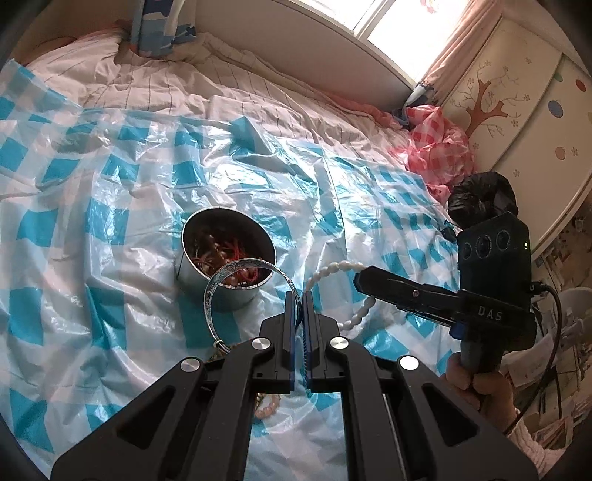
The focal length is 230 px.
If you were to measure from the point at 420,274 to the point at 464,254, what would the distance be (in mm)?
225

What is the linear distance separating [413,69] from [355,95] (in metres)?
0.602

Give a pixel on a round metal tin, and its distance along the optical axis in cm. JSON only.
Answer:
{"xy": [207, 266], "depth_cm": 21.1}

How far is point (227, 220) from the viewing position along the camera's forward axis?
0.788 ft

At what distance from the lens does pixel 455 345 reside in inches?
11.98

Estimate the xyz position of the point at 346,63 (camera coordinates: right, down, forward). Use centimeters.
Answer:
(26.4, -89.5, 87.4)

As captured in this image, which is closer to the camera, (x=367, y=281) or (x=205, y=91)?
(x=367, y=281)

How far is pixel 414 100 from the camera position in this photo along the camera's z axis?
1.047m

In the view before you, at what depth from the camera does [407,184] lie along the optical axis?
732 mm

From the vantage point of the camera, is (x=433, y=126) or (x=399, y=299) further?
(x=433, y=126)

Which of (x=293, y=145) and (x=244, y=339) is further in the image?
(x=293, y=145)

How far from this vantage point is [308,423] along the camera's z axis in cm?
15.9

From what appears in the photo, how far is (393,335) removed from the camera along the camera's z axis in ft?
0.939

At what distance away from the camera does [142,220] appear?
8.44 inches

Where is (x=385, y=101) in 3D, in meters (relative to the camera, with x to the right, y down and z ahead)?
(0.557, -0.847, 1.121)

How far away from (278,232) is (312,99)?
2.741 feet

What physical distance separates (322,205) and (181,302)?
0.288 metres

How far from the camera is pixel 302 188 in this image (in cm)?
41.3

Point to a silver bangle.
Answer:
(222, 281)
